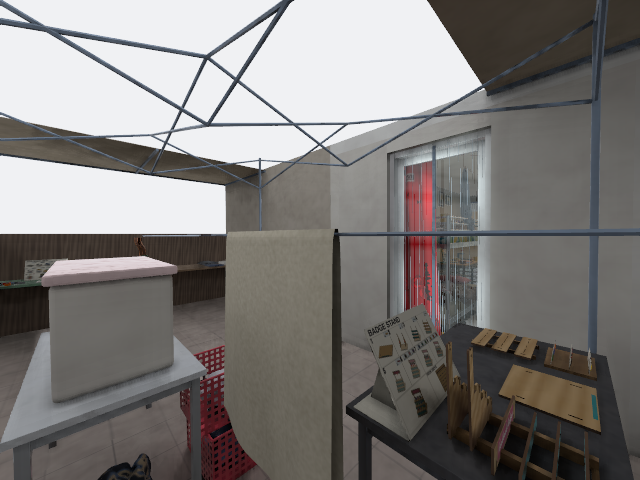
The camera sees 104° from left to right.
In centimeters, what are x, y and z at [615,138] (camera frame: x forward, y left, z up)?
(155.5, -183.5, 63.0)

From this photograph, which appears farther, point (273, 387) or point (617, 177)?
point (617, 177)

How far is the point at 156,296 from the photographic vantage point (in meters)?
1.13

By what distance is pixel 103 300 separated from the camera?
100.3cm

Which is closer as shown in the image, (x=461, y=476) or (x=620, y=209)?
(x=461, y=476)

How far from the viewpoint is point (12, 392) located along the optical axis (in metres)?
2.18

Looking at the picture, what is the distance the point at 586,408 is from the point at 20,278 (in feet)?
18.82

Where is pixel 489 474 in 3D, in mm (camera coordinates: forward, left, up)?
(582, -394, -545)

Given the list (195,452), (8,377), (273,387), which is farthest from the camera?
(8,377)

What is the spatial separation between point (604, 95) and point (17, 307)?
659.2 cm

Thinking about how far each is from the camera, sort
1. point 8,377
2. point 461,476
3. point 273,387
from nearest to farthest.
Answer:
1. point 461,476
2. point 273,387
3. point 8,377

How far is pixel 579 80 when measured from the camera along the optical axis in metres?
1.66

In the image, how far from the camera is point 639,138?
148.9 centimetres

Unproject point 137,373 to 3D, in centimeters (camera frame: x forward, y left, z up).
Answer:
(108.3, 78.9, -57.7)

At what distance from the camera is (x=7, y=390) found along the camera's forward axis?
2212mm

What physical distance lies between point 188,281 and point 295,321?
5052mm

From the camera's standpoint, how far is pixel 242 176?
4.85 metres

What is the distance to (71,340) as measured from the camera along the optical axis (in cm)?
94.1

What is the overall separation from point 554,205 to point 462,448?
1.86 metres

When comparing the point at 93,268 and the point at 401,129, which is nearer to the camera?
the point at 93,268

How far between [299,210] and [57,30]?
2.87m

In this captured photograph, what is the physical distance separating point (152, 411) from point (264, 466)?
1.62 meters

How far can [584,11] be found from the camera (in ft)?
4.22
